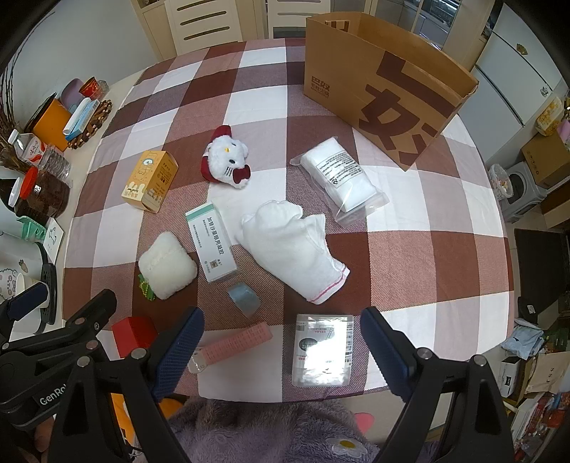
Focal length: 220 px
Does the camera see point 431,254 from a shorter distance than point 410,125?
no

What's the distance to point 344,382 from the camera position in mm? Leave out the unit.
187

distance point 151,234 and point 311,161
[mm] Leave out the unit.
241

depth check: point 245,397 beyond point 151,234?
no

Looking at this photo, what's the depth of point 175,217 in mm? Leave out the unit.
278

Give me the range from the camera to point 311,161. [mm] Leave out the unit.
256

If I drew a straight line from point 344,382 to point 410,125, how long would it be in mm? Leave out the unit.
310

